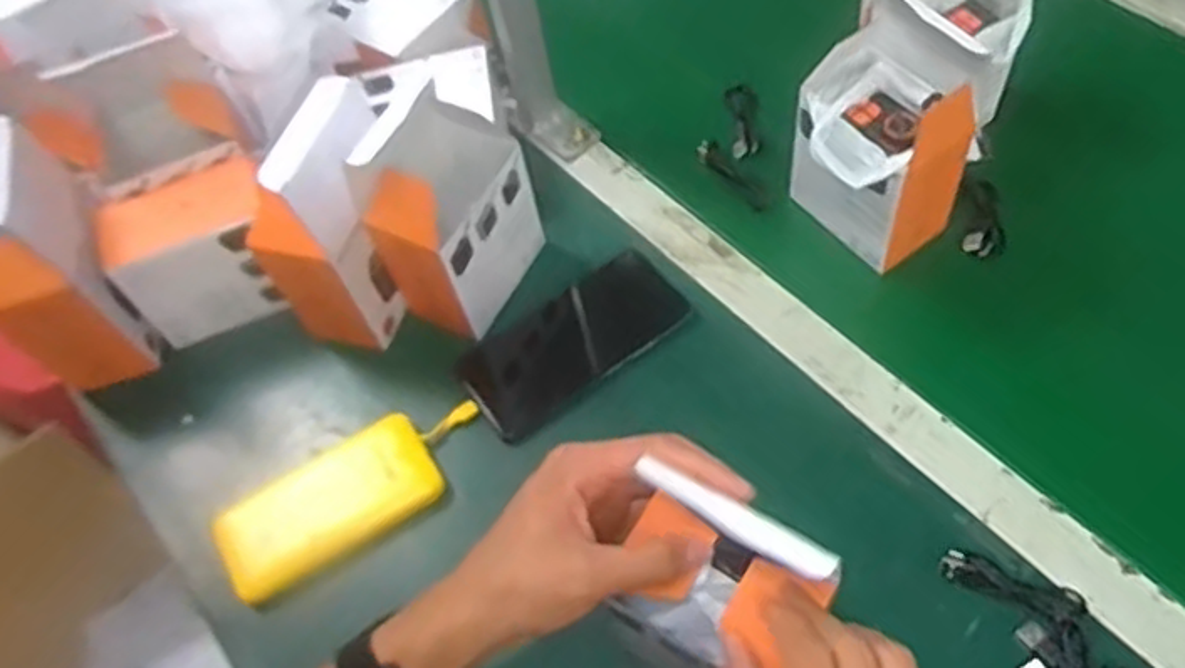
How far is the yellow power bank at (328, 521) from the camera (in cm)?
60.1
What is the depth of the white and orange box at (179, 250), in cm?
65.6
